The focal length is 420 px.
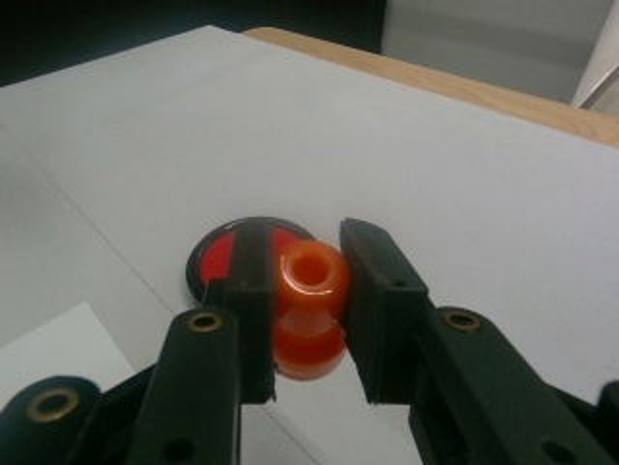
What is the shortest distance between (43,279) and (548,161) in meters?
0.322

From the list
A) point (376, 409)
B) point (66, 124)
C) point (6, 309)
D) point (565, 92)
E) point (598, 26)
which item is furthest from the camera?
point (565, 92)

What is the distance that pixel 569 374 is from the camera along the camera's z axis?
178 mm

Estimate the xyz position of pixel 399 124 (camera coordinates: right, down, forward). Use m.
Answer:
(0.070, -0.084, 0.337)

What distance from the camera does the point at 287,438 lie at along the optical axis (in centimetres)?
15.5

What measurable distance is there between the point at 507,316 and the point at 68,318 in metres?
0.205

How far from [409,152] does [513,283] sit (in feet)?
0.418

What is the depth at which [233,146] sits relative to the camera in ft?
1.031

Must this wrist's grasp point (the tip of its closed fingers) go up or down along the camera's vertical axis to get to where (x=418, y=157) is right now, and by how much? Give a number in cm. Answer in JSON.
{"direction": "up", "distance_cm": 5.8}

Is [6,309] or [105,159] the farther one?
[105,159]

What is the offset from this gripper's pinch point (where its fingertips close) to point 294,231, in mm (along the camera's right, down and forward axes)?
(-6, -7, 108)

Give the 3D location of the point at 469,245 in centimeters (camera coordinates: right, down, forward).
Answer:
(8.5, 0.7, 23.4)

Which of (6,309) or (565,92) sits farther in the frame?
(565,92)

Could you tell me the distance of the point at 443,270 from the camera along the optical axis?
22.0cm

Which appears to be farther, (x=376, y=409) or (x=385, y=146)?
(x=385, y=146)

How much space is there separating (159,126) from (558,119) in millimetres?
342

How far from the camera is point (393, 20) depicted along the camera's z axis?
162.2cm

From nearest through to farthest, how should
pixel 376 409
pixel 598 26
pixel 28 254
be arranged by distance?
pixel 376 409
pixel 28 254
pixel 598 26

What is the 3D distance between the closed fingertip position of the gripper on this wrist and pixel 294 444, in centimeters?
8.2

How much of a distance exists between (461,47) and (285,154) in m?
1.492

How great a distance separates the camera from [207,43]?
19.48 inches

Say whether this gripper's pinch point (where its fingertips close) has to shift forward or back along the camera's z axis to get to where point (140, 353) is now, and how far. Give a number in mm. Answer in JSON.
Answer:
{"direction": "forward", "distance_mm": 67}

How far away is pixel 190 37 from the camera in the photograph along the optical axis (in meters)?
0.513

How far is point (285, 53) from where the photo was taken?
46.4cm

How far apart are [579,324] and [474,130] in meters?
0.178

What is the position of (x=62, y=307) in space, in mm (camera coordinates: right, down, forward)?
(-122, 37, 197)

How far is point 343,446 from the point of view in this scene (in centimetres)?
15.3
